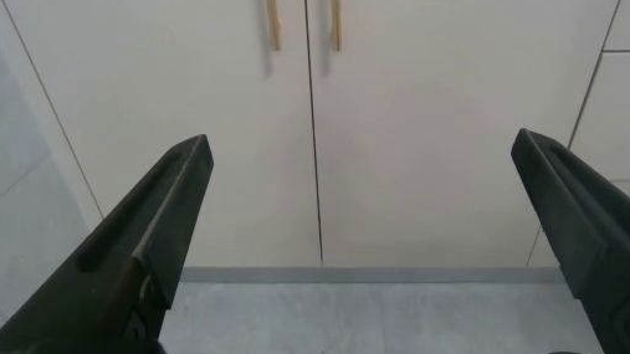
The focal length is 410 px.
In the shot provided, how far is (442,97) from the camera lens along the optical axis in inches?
22.63

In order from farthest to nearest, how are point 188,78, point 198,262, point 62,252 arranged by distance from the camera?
point 198,262, point 62,252, point 188,78

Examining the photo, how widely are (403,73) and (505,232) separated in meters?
0.372

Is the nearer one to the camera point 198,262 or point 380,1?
point 380,1

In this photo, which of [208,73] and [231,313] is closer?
[208,73]

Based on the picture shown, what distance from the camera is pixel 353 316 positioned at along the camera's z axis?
82.7 cm

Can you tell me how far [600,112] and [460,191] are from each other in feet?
0.779

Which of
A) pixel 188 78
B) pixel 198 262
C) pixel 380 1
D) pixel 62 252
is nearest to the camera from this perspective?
pixel 380 1

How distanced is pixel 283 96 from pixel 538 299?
676 mm

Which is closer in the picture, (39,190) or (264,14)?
(264,14)

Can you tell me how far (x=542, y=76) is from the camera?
547 millimetres

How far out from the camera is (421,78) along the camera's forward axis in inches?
22.05

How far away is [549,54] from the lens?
52.8cm

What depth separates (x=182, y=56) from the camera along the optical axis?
0.561m

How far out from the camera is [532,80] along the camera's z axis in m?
0.552

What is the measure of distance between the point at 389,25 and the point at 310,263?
47.4 centimetres

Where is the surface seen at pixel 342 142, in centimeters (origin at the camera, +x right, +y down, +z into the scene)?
(4.3, -5.4, 62.9)

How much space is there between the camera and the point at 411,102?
1.913 feet

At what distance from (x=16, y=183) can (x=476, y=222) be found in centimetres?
73.9

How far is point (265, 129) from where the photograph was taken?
2.048 ft

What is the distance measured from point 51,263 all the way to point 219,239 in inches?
10.56

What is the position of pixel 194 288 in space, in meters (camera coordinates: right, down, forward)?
(-0.261, 0.243, 0.902)

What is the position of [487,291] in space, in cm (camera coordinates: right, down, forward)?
(36.8, 24.3, 85.1)
